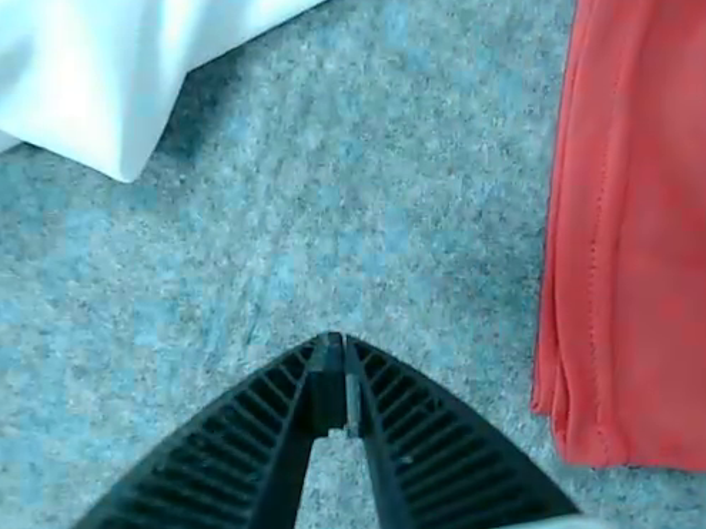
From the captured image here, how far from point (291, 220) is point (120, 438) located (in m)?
0.084

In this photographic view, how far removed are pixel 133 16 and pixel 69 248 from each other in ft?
0.250

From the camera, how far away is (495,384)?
18.8cm

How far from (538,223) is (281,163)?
0.075 metres

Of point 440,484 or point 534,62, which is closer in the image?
point 440,484

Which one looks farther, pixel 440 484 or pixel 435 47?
pixel 435 47

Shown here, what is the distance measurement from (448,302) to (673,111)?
0.080 meters

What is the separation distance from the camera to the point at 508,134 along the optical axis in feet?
0.588

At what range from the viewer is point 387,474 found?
9.5 cm

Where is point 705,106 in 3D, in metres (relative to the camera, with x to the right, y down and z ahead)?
(0.094, -0.042, 0.171)

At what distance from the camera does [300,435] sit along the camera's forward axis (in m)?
0.113

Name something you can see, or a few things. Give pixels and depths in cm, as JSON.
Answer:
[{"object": "white shirt", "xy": [116, 12], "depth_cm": 14.9}]

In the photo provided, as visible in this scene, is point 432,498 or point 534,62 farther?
point 534,62

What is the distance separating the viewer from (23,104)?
0.522 feet

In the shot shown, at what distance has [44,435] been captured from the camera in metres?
0.201

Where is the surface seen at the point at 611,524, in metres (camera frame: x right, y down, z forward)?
(0.075, 0.076, 0.190)

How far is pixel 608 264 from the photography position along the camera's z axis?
6.99 inches

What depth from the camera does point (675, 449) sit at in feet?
0.602
